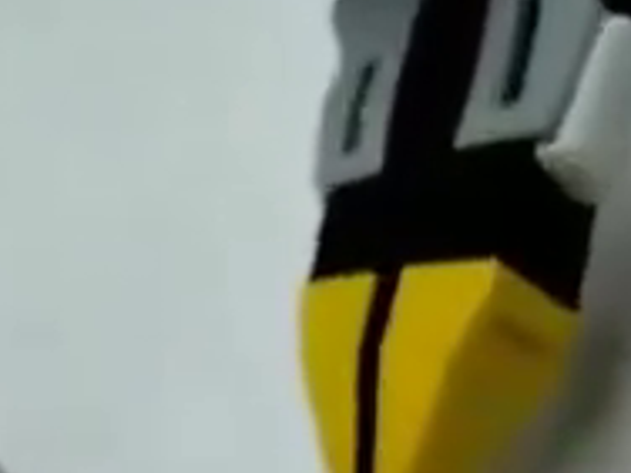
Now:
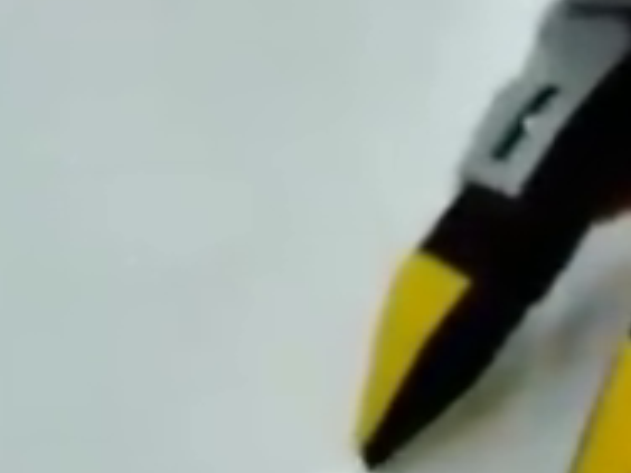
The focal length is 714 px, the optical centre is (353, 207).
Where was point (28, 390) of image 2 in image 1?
out of view
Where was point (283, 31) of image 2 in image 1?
[51, 50]
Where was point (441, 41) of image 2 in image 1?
[189, 32]
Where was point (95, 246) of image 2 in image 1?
out of view
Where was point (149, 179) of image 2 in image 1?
out of view
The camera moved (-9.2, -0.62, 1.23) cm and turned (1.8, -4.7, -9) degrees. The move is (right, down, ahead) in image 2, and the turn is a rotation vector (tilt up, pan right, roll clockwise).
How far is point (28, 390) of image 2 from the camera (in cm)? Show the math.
Match in image 1: out of view, so can't triangulate
Depth by eye ≈ 17.8 cm
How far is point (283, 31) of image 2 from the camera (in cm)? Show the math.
Match in image 1: (51, 50)
Lens distortion: too large to triangulate
Depth by eye ≈ 39.6 cm
